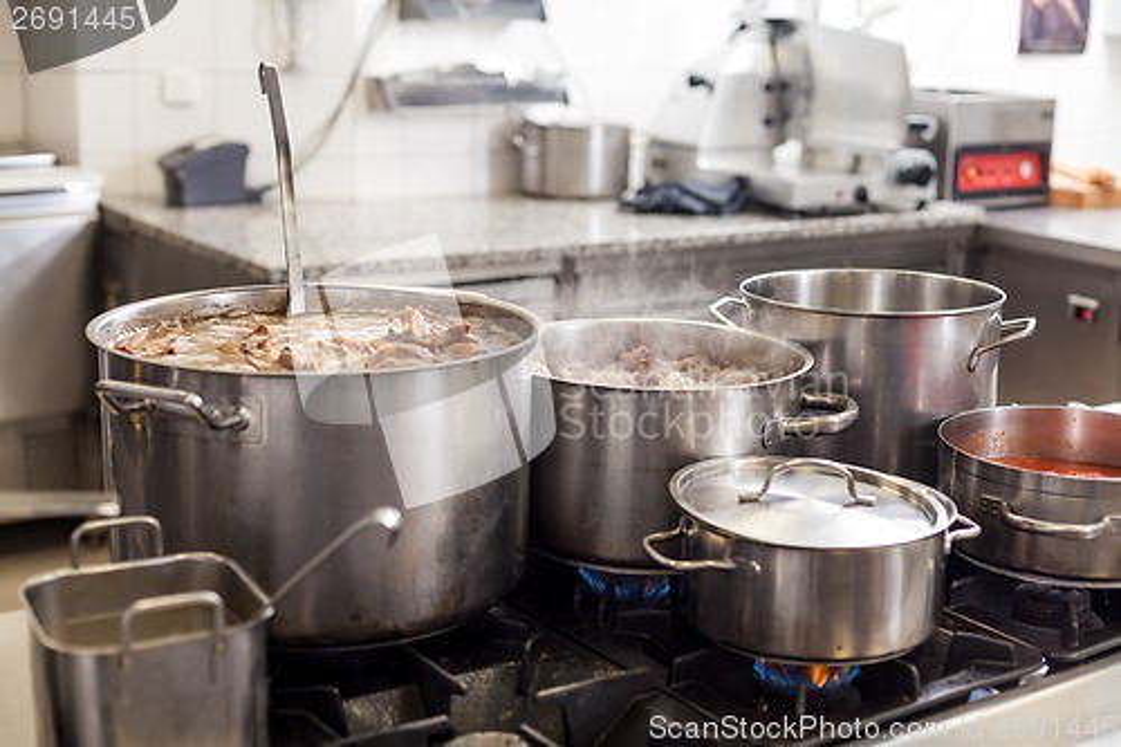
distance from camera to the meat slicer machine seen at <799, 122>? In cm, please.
approx. 441cm

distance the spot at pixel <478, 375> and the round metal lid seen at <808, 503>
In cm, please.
approx. 32cm

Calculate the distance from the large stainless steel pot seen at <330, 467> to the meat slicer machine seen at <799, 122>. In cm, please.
approx. 276cm

